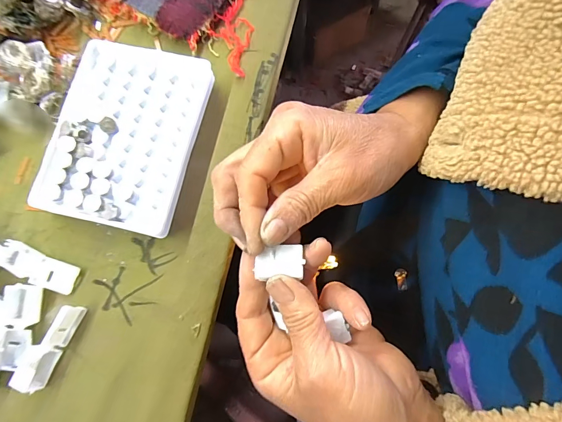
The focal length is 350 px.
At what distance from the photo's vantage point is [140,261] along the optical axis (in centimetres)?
24.8

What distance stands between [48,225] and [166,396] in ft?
0.484

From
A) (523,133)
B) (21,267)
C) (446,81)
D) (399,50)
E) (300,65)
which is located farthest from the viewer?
(300,65)

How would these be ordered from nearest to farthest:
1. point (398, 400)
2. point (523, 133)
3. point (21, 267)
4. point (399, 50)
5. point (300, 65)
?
1. point (523, 133)
2. point (398, 400)
3. point (21, 267)
4. point (399, 50)
5. point (300, 65)

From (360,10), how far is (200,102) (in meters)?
0.959

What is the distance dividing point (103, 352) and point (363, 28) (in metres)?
1.113

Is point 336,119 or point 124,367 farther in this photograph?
point 124,367

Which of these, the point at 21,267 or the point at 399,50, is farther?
the point at 399,50

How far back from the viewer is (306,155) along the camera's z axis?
0.648 feet

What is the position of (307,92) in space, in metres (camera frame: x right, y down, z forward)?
(0.083, -0.367, 1.090)

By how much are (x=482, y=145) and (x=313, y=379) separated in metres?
0.142

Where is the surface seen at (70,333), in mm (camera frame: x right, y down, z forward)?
(-142, 83, 236)

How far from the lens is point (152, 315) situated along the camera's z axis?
23.9 cm

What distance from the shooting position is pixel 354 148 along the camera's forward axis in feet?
0.629

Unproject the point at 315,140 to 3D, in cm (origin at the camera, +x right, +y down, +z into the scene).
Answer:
(1.9, -3.9, 19.3)

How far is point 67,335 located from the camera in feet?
0.773

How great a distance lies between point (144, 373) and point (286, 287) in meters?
0.122

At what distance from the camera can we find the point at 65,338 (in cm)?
23.5

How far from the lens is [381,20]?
1141mm

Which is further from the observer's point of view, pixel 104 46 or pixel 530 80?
pixel 104 46

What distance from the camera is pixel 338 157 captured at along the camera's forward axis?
189 mm

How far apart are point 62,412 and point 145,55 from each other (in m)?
0.250

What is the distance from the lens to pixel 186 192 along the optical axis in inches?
10.04
